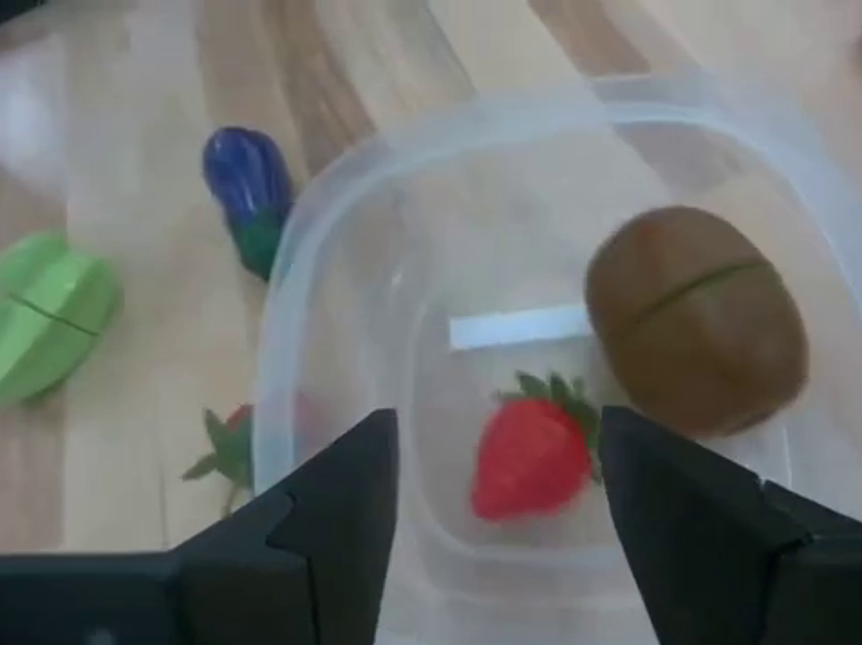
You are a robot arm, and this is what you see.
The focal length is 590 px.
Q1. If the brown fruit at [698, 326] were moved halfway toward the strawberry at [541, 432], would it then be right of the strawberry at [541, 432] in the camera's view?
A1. Yes.

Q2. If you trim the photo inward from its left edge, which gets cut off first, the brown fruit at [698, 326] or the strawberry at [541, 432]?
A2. The strawberry.

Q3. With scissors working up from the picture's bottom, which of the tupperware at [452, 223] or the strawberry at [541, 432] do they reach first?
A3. The strawberry.

